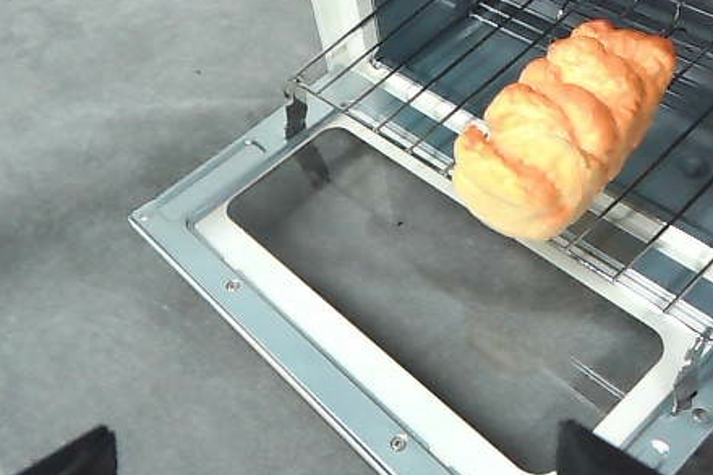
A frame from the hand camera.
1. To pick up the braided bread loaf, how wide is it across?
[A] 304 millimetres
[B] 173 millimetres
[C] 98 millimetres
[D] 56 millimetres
D
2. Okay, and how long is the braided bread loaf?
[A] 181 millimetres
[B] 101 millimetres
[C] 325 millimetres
B
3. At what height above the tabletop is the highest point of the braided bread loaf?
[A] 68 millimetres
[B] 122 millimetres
B
